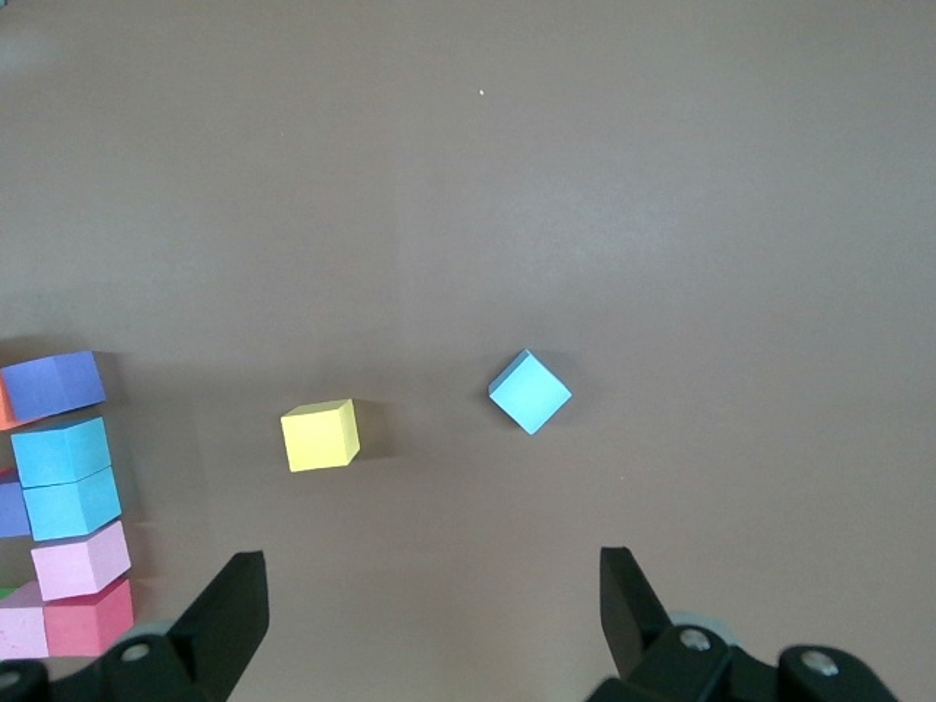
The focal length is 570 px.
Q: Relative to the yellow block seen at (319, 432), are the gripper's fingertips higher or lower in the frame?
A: Lower.
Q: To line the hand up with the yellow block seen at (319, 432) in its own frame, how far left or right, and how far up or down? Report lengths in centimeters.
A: Left 14.3 cm and down 7.1 cm.
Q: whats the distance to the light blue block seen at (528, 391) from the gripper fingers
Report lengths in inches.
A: 16.5 in.
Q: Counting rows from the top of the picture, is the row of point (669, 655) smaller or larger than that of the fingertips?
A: Larger.
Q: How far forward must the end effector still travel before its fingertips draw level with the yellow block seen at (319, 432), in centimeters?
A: 41.9 cm.
